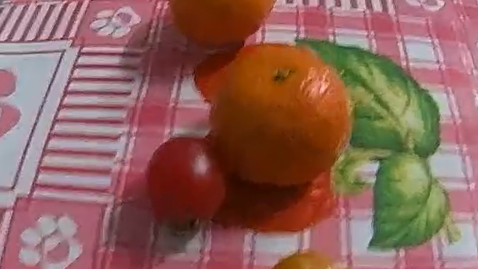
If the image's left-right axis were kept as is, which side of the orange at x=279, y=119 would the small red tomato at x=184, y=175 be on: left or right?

left

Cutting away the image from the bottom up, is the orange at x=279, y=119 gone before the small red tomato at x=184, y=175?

no

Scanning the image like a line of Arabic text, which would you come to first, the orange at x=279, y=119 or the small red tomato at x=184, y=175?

the orange

